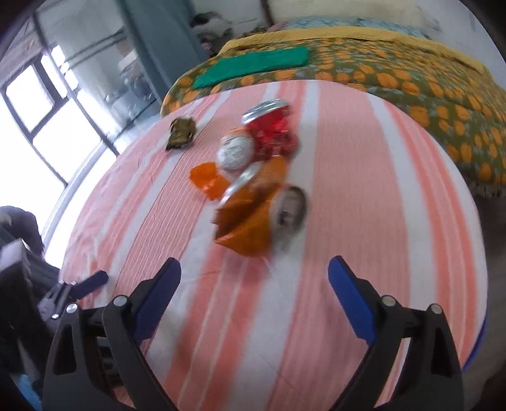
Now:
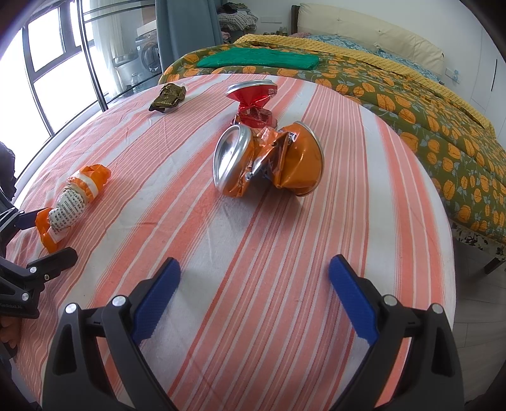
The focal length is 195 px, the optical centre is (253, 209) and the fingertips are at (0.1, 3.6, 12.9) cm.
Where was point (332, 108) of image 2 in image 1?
[342, 105]
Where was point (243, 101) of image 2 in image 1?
[263, 129]
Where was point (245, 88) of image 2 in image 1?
[263, 116]
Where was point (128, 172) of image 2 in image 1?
[170, 222]
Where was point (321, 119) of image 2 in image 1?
[336, 121]
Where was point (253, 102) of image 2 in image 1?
[272, 130]
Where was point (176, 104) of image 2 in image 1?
[191, 138]
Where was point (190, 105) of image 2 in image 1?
[205, 135]
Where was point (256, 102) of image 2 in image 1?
[275, 129]
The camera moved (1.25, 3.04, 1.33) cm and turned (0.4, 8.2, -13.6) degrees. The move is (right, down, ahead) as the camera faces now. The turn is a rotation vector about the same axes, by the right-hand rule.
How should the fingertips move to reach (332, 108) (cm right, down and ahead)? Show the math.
Same point in image 1: (342, 105)
Lens distortion: too large to triangulate
Estimated depth ≈ 25.3 cm
Right of the camera ≈ 12.2 cm
Down from the camera ≈ -15.5 cm
Offset = (right, down, depth) - fingertips = (12.2, -15.5, 25.3) - (0.1, 3.6, 12.9) = (12.1, -19.1, 12.4) cm
Is that point where the fingertips would close? no
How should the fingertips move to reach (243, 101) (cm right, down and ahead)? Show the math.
Same point in image 1: (263, 129)
Lens distortion: too large to triangulate
Estimated depth ≈ 17.4 cm
Right of the camera ≈ -1.0 cm
Down from the camera ≈ -10.9 cm
Offset = (right, down, depth) - fingertips = (-1.0, -10.9, 17.4) - (0.1, 3.6, 12.9) = (-1.1, -14.5, 4.5) cm
Is that point where the fingertips would close? no
